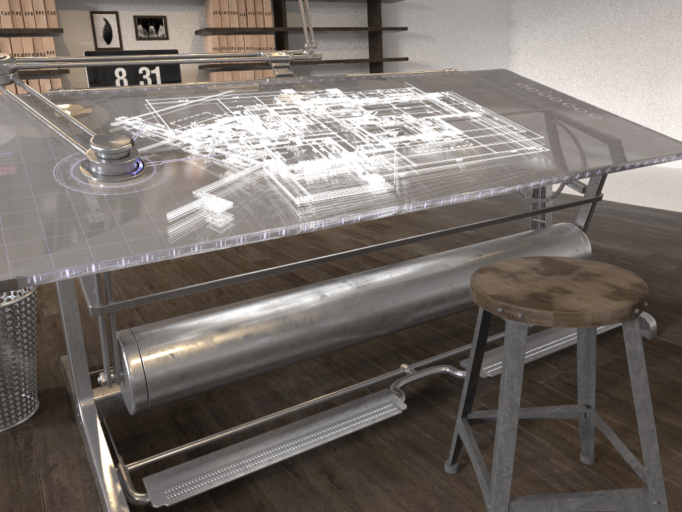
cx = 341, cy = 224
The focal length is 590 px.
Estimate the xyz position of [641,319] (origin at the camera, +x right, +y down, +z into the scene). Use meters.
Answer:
(1.04, 0.33, 2.04)

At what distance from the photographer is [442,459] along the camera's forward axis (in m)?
1.43

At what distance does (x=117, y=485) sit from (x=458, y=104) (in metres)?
1.54

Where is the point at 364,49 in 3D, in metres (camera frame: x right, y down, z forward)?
(0.23, -1.67, 5.64)

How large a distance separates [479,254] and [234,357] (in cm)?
85

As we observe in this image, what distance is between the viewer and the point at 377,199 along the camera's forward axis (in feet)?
4.42

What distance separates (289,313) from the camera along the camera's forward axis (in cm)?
151

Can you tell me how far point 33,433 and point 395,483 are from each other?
1.01m

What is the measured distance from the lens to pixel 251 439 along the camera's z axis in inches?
55.7

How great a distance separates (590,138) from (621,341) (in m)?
0.69

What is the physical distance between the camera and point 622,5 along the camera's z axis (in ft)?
17.6

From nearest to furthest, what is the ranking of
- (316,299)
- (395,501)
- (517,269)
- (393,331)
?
(517,269) < (395,501) < (316,299) < (393,331)

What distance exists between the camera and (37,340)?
88.6 inches

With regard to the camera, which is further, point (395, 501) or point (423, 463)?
point (423, 463)

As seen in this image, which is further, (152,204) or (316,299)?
(316,299)

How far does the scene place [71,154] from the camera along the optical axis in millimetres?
1368

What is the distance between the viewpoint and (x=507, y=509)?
3.46 feet

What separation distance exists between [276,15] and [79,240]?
14.4 ft

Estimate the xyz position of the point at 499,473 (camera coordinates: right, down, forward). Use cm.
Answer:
(28, 44, 105)

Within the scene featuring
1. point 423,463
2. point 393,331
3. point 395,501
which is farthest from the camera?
point 393,331

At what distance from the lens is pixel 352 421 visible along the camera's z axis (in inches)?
58.3

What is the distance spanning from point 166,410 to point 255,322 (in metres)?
0.48

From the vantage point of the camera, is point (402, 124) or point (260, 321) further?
point (402, 124)
